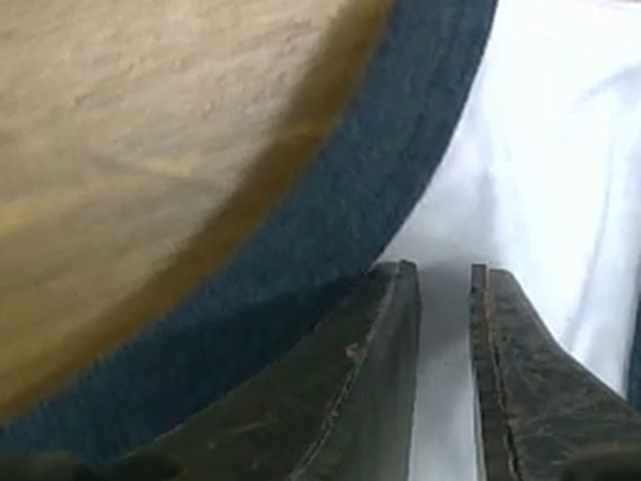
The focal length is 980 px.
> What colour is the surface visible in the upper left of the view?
The surface is light brown.
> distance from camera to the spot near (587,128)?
16.6 cm.
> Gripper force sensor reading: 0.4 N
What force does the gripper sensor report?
0.4 N
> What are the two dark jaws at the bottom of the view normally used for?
Gripping and holding objects.
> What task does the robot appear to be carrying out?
The robot appears to be handling a piece of fabric with its gripper.
